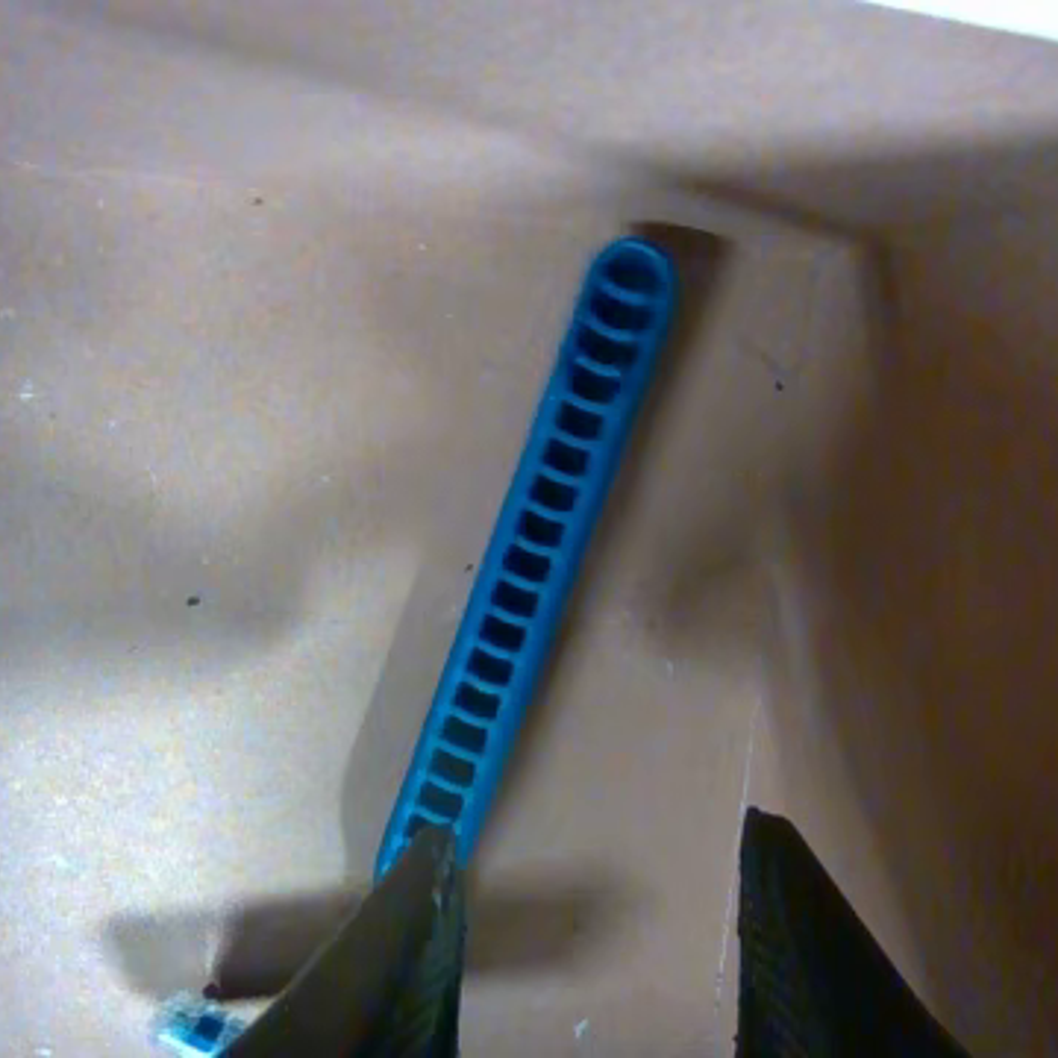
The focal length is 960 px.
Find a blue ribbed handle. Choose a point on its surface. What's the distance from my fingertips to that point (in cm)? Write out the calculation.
Where the fingertips would meet: pixel (562, 875), depth: about 9.5 cm
Blue ribbed handle: pixel (609, 348), depth: about 12.0 cm
Forward = object depth - fingertip depth = 12.0 - 9.5 = 2.5 cm
Right of the fingertips: about 0.6 cm
Down from the fingertips: about -5.7 cm
Total distance = sqrt(forward^2 + right^2 + down^2) = sqrt(2.5^2 + 0.6^2 + (-5.7)^2) = 6.3 cm
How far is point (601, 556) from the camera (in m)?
0.13
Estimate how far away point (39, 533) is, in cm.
11.1
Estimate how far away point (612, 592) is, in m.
0.13
